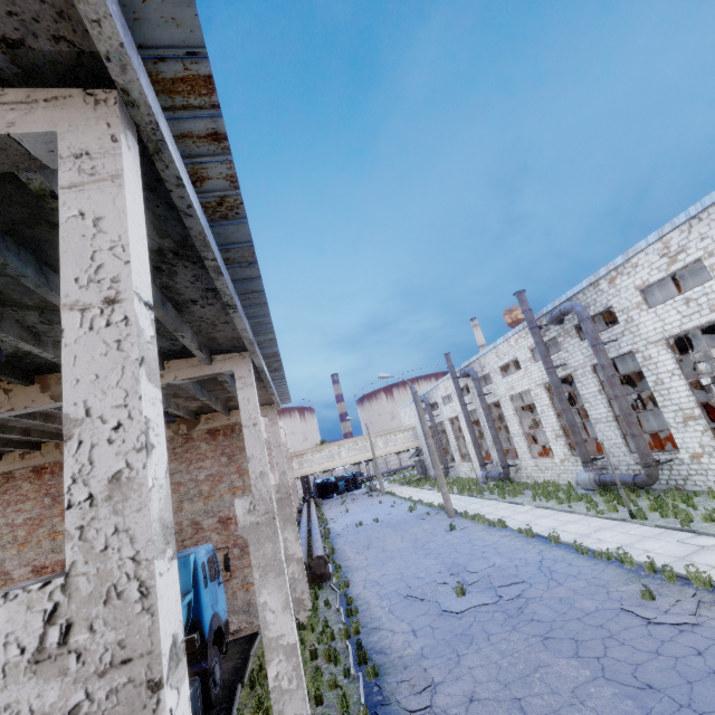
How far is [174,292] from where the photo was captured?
5.41 m

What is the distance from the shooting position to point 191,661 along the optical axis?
8727 mm

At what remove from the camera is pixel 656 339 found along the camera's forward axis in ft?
55.4

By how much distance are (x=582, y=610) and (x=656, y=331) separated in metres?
13.6

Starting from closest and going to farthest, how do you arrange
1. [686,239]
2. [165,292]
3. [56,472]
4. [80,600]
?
1. [80,600]
2. [165,292]
3. [56,472]
4. [686,239]

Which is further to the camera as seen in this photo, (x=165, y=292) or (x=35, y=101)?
(x=165, y=292)

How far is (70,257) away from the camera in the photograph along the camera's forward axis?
7.04 ft

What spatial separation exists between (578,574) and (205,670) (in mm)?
10988

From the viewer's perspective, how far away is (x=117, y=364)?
1999 millimetres

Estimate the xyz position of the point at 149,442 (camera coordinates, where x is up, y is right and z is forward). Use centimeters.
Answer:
(-47, -113, 195)

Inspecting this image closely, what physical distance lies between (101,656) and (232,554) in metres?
14.1

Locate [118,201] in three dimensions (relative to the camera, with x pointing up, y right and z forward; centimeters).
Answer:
(100, -153, 230)

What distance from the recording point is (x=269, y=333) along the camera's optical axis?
25.1 ft

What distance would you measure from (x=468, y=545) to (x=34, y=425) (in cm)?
1772

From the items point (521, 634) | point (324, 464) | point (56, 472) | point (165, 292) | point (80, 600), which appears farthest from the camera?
point (324, 464)

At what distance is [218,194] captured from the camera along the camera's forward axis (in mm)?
3758

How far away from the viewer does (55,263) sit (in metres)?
4.34

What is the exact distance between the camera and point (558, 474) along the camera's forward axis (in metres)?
25.3

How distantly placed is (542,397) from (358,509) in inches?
861

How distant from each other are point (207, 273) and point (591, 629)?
11301 millimetres

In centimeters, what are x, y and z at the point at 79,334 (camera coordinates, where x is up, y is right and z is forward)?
(13, -157, 202)

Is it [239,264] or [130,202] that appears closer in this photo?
[130,202]

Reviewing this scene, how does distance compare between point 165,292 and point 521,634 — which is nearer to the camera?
point 165,292
